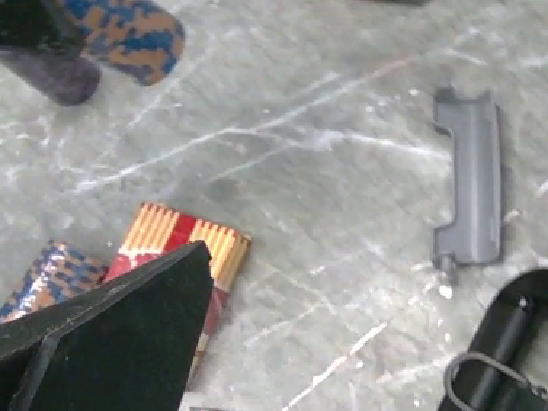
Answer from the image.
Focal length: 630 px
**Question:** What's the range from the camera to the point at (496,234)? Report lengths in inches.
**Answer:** I'd say 12.8 inches.

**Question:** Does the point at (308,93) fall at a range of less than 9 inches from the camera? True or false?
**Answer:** False

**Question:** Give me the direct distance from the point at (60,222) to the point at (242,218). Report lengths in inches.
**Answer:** About 4.7 inches, straight-line.

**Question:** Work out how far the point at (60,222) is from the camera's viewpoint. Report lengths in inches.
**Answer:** 17.1 inches or so.

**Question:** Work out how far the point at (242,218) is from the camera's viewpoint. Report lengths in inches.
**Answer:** Maybe 15.5 inches.

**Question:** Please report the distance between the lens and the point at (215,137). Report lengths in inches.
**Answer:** Roughly 16.6 inches from the viewpoint.

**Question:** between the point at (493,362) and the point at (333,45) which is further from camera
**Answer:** the point at (333,45)

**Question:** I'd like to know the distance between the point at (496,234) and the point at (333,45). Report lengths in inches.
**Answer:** That's roughly 6.8 inches.

